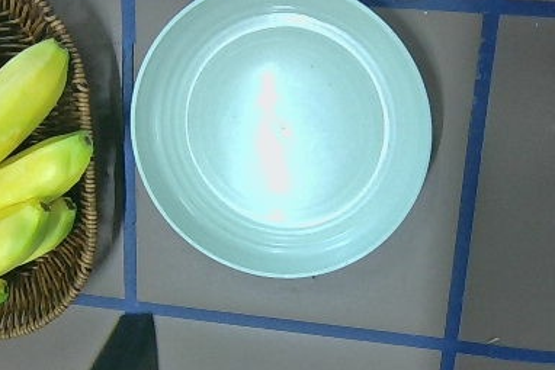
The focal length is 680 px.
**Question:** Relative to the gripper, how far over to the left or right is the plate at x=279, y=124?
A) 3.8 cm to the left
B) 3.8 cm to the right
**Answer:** A)

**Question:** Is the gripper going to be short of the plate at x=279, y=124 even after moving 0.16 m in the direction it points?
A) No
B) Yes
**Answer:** B)

